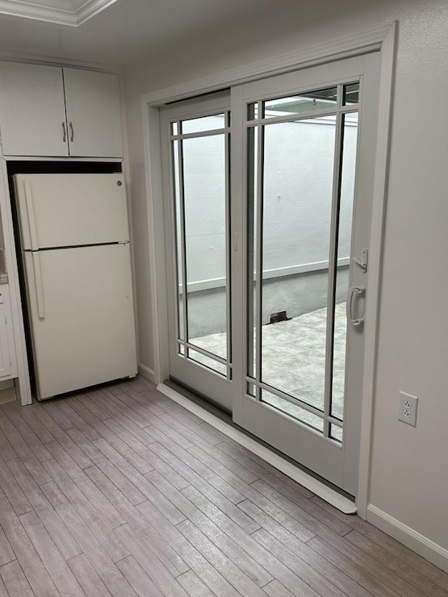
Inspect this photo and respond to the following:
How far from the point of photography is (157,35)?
273cm

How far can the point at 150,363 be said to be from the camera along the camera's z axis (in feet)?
12.7

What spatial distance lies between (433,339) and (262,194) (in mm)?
1209

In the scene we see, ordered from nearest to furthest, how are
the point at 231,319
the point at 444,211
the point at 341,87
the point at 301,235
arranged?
the point at 444,211, the point at 341,87, the point at 301,235, the point at 231,319

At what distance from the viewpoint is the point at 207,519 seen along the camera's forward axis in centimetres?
231

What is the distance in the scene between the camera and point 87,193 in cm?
334

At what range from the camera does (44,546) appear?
7.09ft

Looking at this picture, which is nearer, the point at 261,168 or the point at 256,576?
the point at 256,576

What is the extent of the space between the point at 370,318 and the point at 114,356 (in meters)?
2.21

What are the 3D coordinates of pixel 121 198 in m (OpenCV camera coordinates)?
(-0.75, -0.74, 3.50)

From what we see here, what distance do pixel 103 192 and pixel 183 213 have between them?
23.8 inches

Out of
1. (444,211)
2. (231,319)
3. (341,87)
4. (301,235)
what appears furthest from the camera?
(231,319)

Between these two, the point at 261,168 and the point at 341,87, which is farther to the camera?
the point at 261,168

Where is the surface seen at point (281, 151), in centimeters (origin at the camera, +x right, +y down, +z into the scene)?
(30, -77, 248)

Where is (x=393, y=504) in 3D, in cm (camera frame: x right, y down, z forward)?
(75, 91, 215)

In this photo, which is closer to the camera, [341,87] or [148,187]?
[341,87]

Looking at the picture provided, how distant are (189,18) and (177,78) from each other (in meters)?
0.56

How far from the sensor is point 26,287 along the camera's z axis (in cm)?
335

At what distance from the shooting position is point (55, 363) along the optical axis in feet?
11.3

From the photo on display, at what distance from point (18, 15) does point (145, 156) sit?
1194 mm

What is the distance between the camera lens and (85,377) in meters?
3.59

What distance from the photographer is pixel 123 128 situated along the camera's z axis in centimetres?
360

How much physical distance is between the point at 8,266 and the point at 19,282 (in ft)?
0.55
